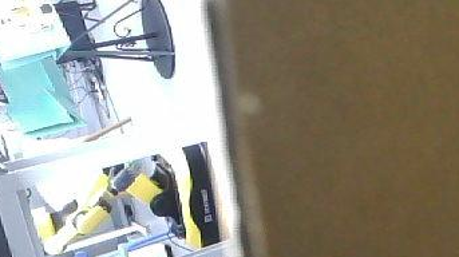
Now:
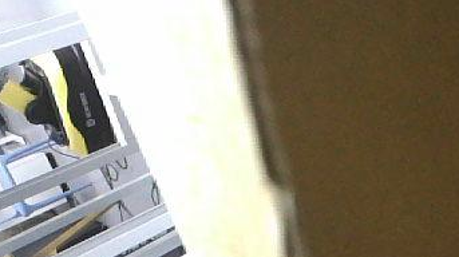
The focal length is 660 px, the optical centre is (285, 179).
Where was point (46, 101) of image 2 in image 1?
[171, 195]
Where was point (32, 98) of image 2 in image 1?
[159, 192]
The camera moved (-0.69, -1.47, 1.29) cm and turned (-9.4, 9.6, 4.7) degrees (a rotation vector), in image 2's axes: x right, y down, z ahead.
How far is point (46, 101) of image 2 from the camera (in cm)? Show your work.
In image 1: (171, 195)
Lens distortion: small
With the camera's turn undone = (171, 195) rotated by (9.4, -9.6, -4.7) degrees = (48, 99)
Disparity in x = 48 - 46 = 2 px, too small to triangulate
Depth ~ 281.7 cm
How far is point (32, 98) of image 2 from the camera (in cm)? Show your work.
In image 1: (159, 192)
Lens distortion: small
With the camera's turn undone = (159, 192) rotated by (9.4, -9.6, -4.7) degrees = (35, 97)
Disparity in x = 35 - 32 = 3 px, too small to triangulate
Depth ~ 285.1 cm
